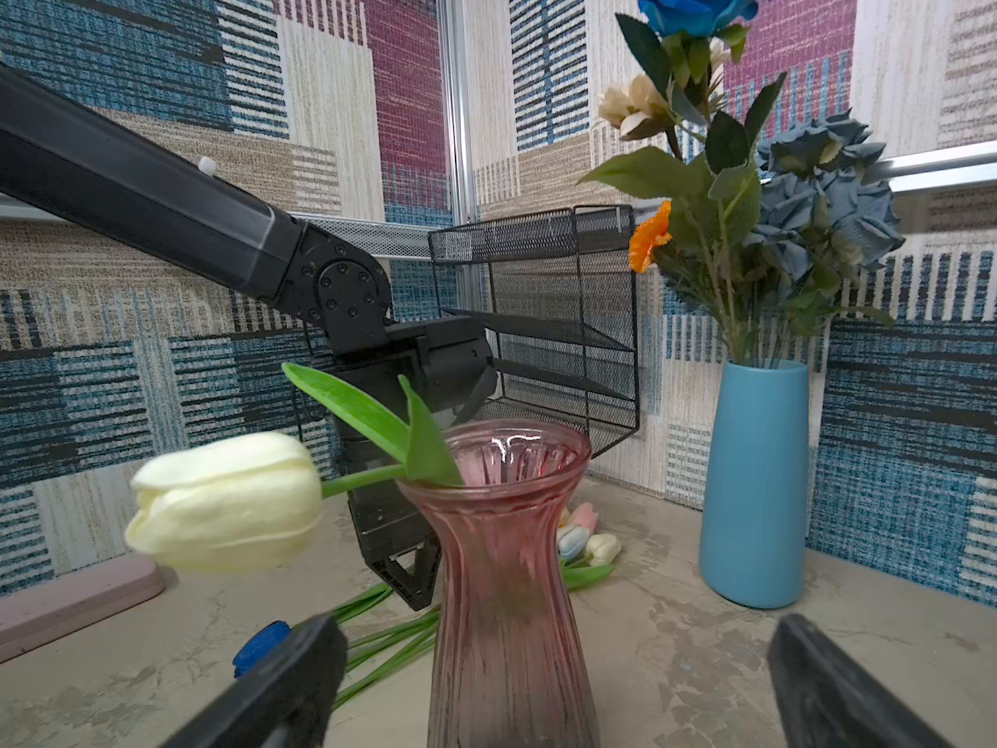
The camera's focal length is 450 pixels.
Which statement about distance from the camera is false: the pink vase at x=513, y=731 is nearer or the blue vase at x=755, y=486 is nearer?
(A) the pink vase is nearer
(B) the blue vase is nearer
(B) the blue vase is nearer
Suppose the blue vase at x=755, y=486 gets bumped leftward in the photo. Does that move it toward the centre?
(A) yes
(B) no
(A) yes
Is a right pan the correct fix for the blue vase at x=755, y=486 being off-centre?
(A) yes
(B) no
(A) yes
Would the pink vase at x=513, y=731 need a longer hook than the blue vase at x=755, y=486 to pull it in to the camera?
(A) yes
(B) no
(B) no
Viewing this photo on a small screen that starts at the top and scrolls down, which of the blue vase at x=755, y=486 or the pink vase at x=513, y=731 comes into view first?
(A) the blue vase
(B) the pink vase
(A) the blue vase
